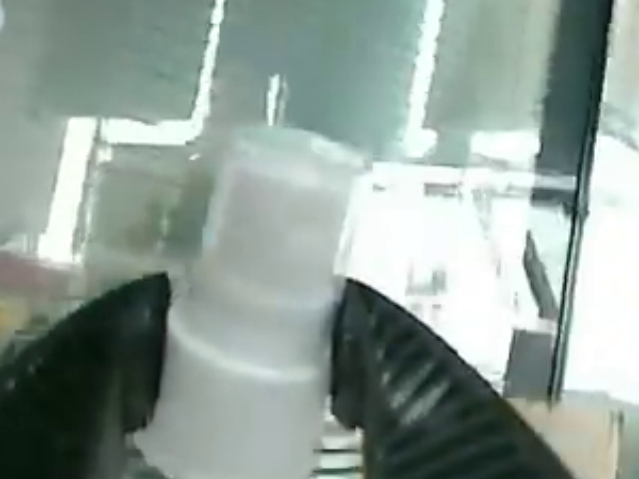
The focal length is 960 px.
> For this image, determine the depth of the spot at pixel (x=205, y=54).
882 mm
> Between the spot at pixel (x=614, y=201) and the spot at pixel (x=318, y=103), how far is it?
632 mm
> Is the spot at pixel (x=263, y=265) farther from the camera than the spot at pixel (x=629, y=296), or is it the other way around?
The spot at pixel (x=629, y=296)
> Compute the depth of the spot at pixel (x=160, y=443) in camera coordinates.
139 mm
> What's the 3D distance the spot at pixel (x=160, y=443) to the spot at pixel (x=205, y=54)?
775 mm
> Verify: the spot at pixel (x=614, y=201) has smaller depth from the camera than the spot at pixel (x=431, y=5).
No
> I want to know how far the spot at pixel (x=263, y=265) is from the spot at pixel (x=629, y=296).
1460 mm
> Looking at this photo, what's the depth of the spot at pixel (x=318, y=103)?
995 mm
